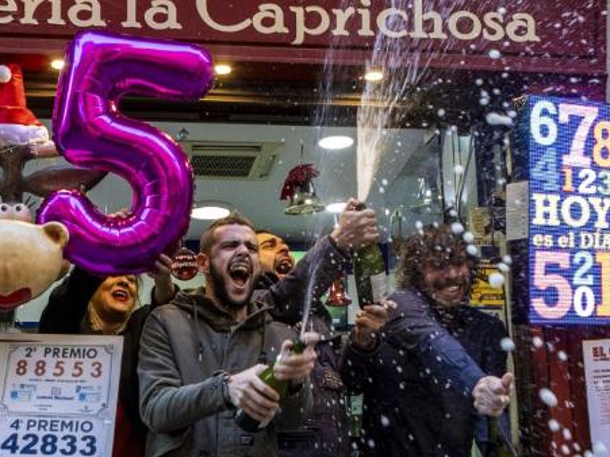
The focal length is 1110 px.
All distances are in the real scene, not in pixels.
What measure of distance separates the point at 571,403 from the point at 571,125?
1243mm

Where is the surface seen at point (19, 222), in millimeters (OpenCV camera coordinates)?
(-1081, -23, 4152)

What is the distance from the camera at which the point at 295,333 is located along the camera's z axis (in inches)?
173

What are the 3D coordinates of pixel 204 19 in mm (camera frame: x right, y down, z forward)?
(-452, -926, 5033)

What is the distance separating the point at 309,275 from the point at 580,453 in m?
1.67

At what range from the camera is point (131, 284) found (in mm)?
4678

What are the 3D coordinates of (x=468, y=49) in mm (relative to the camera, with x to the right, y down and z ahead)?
(750, -820, 5288)

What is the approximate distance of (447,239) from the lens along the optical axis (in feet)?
16.0

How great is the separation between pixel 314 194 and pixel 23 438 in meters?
2.97

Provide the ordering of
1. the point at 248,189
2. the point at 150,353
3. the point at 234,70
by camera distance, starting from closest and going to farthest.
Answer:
the point at 150,353 → the point at 234,70 → the point at 248,189

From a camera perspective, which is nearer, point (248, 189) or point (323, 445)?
point (323, 445)

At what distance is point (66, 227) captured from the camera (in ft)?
14.0

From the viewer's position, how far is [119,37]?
4.63 metres

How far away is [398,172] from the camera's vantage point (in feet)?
19.9

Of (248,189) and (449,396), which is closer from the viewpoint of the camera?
(449,396)

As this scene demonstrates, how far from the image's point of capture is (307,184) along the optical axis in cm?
570

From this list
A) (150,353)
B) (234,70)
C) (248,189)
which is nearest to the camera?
(150,353)

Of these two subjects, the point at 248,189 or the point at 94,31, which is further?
the point at 248,189

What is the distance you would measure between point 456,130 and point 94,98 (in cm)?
206

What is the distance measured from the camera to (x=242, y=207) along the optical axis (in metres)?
6.79

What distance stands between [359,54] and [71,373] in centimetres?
198

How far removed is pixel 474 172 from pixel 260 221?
1.58m

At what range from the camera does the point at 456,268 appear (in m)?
4.81
